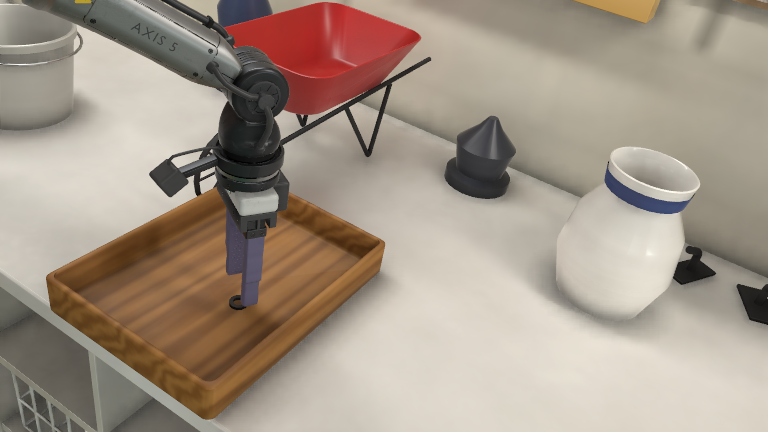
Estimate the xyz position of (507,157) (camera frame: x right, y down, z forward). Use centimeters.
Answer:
(19.8, -9.4, 104.8)

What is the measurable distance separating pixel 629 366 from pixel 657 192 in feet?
0.71

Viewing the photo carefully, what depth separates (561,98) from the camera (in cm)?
108.3

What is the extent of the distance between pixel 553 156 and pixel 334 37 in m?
0.43

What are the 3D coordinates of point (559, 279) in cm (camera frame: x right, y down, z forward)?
(24.0, 8.7, 89.6)

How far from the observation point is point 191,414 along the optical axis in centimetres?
65.3

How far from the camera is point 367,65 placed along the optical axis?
3.022 feet

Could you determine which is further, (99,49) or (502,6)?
(99,49)

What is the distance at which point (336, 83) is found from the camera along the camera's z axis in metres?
0.88

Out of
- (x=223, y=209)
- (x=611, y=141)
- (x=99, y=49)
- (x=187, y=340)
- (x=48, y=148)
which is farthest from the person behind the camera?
(x=99, y=49)

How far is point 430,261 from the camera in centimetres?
91.0

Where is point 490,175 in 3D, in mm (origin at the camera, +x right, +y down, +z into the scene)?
(173, -66, 1063)

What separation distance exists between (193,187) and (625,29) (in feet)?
2.25

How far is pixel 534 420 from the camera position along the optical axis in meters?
0.71

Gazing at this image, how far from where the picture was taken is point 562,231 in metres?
0.89

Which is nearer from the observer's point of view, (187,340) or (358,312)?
(187,340)

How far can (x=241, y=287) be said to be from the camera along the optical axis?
2.351ft

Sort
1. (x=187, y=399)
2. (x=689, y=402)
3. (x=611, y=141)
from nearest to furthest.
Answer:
(x=187, y=399)
(x=689, y=402)
(x=611, y=141)

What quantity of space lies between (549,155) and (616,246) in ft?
1.19

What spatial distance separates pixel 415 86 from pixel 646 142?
0.42 m

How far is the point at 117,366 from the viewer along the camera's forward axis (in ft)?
2.28

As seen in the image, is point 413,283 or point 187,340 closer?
point 187,340

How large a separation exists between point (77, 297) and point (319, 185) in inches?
16.92
